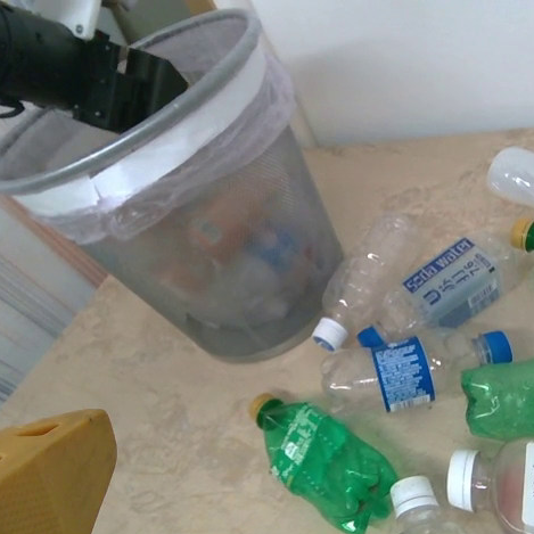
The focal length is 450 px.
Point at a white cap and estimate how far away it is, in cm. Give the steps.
Position in the image: (463, 458)
Endpoints: (459, 508), (463, 450)
Size in pixels = √((463 − 459)² + (508 − 450)²) = 58 px
True size ≈ 3.8 cm
Depth = focal length × true size ÷ size in pixels = 450 × 3.8 ÷ 58 = 29.5 cm
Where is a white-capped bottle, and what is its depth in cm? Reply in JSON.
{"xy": [516, 484], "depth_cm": 29.1}
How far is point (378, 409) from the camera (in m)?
0.367
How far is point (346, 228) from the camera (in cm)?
59.6
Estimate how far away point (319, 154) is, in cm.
75.1
